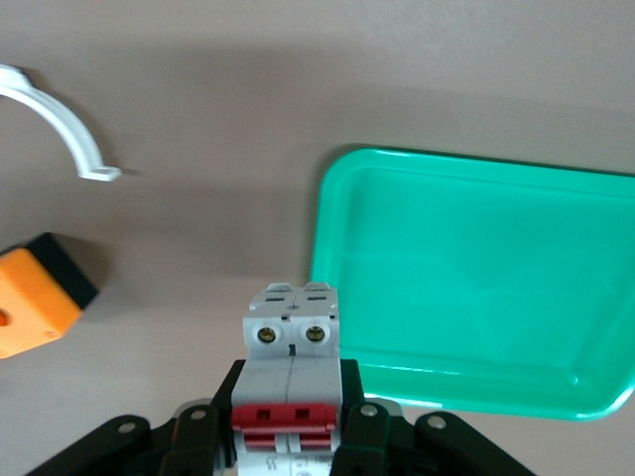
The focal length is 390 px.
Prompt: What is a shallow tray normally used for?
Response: Holding or carrying items

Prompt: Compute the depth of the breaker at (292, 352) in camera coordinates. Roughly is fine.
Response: 14 cm

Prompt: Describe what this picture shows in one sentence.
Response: A black gripper is at a white and grey circuit breaker with a red switch, next to a green tray, with an orange and black object and a curved white piece on a plain surface.

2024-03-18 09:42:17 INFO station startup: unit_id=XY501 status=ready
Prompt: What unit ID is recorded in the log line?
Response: XY501

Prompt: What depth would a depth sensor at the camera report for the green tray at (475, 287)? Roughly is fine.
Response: 36 cm

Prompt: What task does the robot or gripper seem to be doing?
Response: It seems to be handling a circuit breaker beside a tray, perhaps to place it there.

